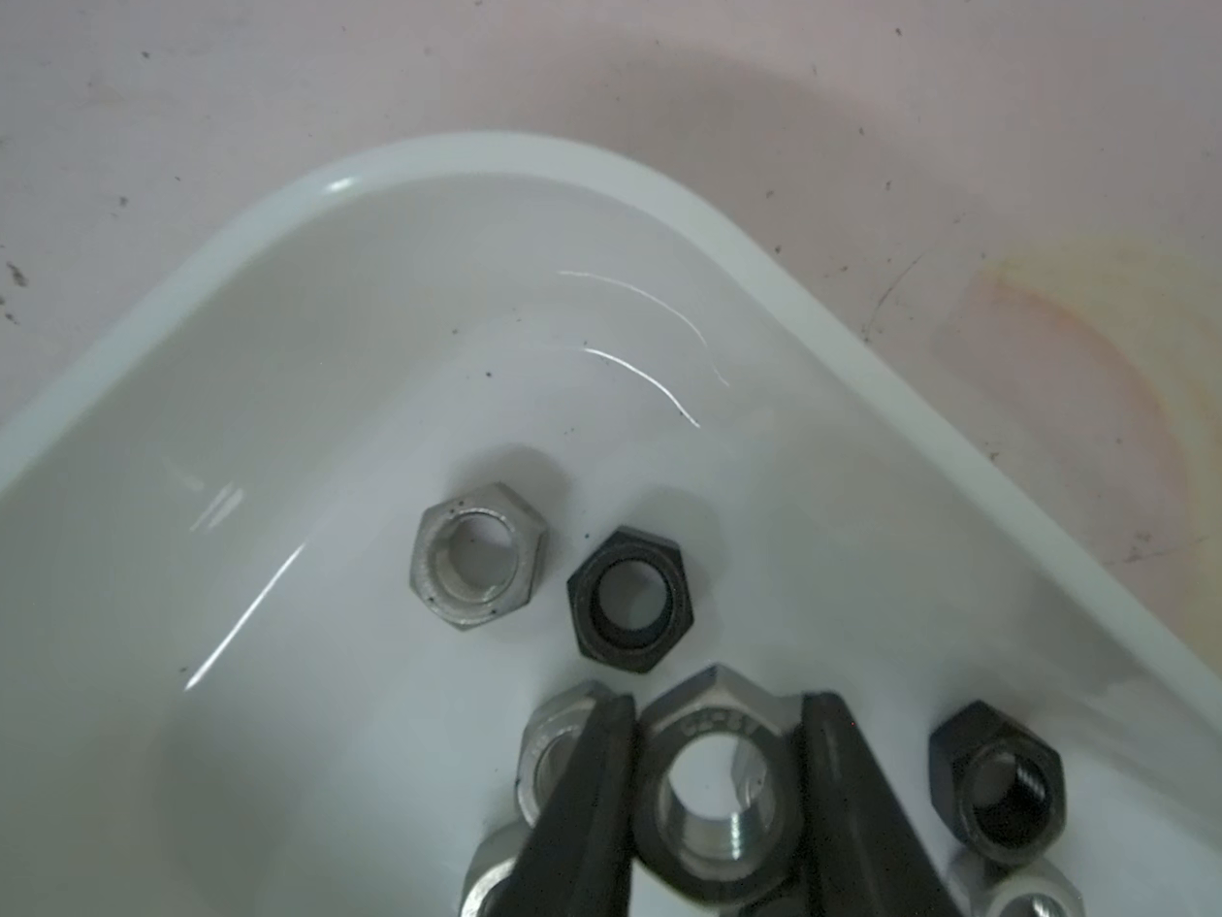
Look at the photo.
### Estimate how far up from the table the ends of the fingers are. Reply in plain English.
To bring its tips level with the table, the hand must descend 0.047 meters.

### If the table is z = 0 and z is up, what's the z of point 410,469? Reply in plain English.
Point 410,469 is 0.000 meters above the table.

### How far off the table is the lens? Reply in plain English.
The camera is 0.148 meters above the table.

